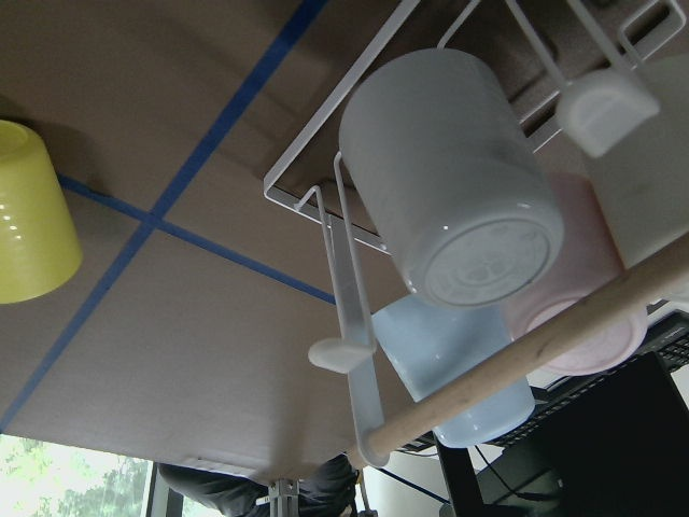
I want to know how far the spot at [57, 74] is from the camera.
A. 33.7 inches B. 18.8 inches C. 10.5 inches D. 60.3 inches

C

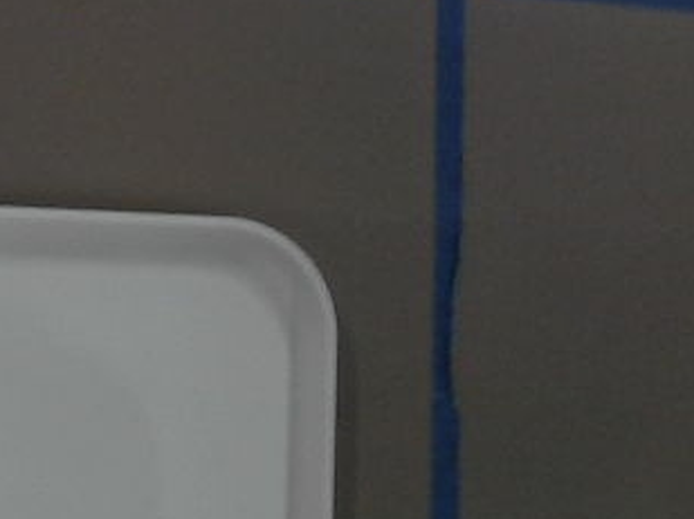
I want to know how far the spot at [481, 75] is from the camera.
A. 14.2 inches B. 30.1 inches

A

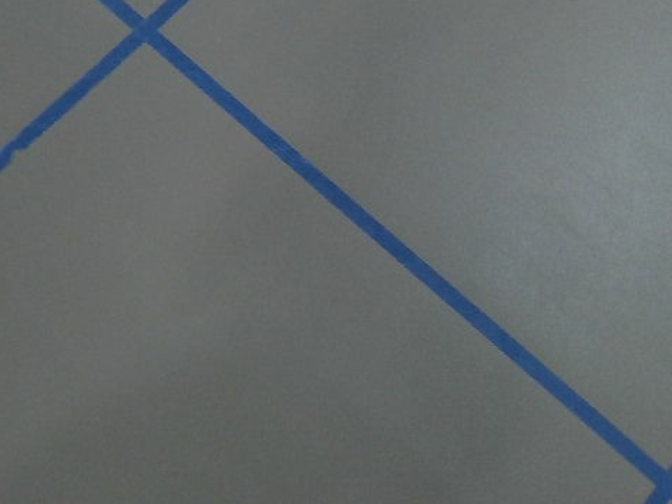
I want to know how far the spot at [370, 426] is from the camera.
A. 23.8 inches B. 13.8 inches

B

